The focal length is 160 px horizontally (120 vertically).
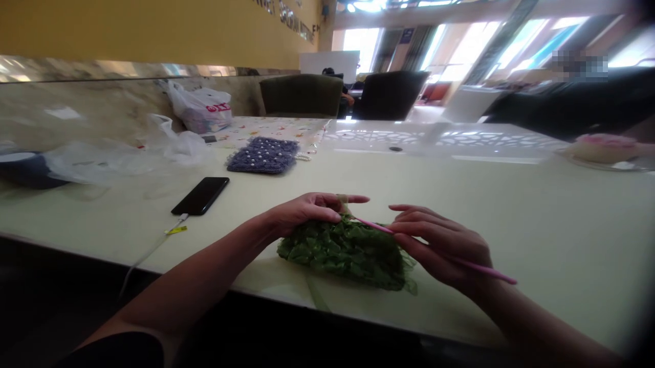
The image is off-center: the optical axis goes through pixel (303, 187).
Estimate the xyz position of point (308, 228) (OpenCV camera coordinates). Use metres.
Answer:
(0.007, 0.073, 0.214)

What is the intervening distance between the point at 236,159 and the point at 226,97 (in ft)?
2.299

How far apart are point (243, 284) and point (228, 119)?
1.088m

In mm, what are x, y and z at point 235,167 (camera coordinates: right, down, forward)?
(-223, -89, 531)

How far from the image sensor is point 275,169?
0.497 meters

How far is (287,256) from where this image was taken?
0.724 feet

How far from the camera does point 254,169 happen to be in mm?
510

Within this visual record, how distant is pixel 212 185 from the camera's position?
0.448 metres

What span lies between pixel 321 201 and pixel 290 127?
0.877 m

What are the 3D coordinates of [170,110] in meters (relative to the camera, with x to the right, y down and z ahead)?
(-0.674, -0.520, 0.809)

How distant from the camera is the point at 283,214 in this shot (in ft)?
0.676

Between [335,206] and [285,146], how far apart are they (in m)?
0.468

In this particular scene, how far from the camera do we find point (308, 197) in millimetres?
231

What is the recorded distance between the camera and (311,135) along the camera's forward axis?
0.831 m

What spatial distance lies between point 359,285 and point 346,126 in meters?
6.346

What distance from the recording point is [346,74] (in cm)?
263.5

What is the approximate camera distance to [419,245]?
0.162 m

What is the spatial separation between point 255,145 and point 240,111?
109.0 centimetres
